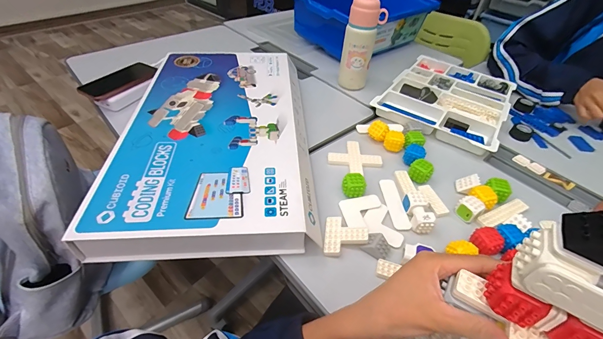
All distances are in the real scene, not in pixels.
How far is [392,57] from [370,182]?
613 mm

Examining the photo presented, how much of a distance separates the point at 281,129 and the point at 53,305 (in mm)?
503

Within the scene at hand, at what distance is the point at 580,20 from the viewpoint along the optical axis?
0.826 m

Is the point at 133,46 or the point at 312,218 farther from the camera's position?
the point at 133,46

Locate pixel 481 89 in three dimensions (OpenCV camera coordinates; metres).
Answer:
(0.469, -0.207, 0.792)

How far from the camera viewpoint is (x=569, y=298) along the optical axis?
182 millimetres

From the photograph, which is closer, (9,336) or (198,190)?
(198,190)

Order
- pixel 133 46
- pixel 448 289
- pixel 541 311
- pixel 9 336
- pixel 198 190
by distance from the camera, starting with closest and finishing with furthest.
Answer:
pixel 541 311 < pixel 448 289 < pixel 198 190 < pixel 9 336 < pixel 133 46

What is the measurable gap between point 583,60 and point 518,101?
279mm

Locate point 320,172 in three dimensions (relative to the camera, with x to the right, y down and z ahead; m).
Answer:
(0.035, 0.006, 0.560)

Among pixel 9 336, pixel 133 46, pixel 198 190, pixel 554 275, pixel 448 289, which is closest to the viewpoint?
pixel 554 275

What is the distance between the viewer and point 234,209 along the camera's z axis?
0.418m

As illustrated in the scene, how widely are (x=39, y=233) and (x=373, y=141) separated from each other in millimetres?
597

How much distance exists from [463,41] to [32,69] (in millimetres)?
2196

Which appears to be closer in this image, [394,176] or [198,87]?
[394,176]

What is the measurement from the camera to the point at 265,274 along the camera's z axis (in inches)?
36.00

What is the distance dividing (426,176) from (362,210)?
0.462ft

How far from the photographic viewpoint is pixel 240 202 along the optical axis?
0.427 m

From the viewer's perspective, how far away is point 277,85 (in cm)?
67.2

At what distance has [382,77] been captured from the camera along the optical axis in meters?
0.901

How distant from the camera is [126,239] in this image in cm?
37.5

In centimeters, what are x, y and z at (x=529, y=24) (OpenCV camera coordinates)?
(64.1, -40.7, 85.5)

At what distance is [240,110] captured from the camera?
59.2 cm
